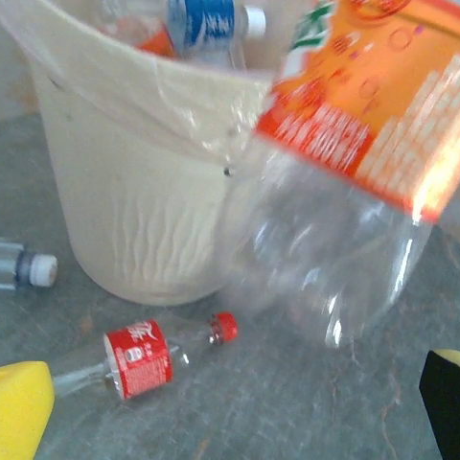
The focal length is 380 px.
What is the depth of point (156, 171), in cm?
24.5
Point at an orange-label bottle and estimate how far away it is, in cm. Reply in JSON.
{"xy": [389, 134], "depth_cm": 8.2}
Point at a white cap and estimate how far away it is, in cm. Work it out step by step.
Pixel: (44, 265)
Endpoints: (41, 287), (45, 255)
Size in the image = sqrt((45 - 41)^2 + (287 - 255)^2) = 32 px
True size ≈ 3.2 cm
Distance from the camera = focal length * true size / size in the image = 380 * 3.2 / 32 = 38.0 cm
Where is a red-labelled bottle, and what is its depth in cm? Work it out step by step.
Pixel: (137, 358)
Endpoints: (134, 324), (156, 386)
Size in the image = sqrt((156 - 134)^2 + (386 - 324)^2) = 66 px
True size ≈ 5.9 cm
Distance from the camera = focal length * true size / size in the image = 380 * 5.9 / 66 = 34.0 cm
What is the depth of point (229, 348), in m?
0.419
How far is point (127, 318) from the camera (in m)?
0.410
